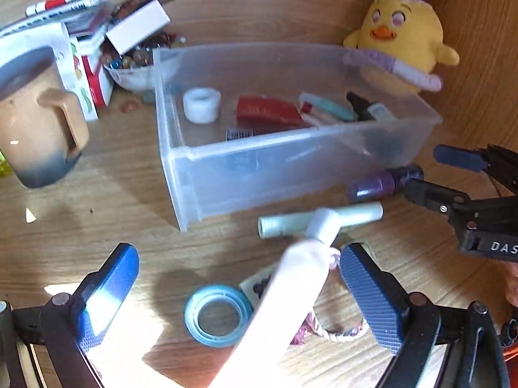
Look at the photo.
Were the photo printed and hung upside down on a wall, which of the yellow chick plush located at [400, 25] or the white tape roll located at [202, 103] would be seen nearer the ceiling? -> the white tape roll
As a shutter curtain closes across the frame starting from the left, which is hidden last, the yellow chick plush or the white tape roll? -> the yellow chick plush
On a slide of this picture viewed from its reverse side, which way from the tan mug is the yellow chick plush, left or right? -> left
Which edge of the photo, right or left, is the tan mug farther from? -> right
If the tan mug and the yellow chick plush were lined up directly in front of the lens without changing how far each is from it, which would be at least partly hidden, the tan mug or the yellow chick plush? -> the yellow chick plush
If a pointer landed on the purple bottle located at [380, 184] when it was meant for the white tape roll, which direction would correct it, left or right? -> left
